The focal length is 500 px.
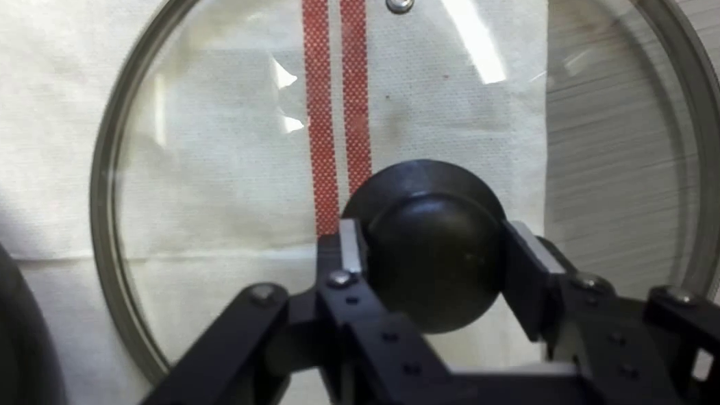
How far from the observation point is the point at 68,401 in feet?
0.724

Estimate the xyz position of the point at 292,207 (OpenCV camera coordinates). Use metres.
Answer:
(-0.028, 0.002, 0.206)

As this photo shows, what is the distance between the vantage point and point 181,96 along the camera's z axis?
19.3 centimetres

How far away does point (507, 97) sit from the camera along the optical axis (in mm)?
200

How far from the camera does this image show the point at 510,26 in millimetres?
194

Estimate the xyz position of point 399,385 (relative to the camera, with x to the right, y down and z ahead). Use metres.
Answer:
(0.006, 0.031, 0.085)

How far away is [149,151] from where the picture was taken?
19.7cm

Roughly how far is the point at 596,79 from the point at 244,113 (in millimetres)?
137

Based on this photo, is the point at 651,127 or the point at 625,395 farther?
the point at 651,127

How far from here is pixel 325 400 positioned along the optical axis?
8.88 inches

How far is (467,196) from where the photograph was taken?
156 mm

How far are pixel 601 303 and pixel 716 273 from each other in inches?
4.67

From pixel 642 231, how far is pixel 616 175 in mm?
27

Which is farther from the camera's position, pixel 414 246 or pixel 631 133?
pixel 631 133

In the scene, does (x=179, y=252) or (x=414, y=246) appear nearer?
(x=414, y=246)

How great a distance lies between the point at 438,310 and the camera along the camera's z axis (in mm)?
155

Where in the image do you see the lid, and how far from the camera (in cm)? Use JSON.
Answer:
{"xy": [103, 175], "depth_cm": 19.4}
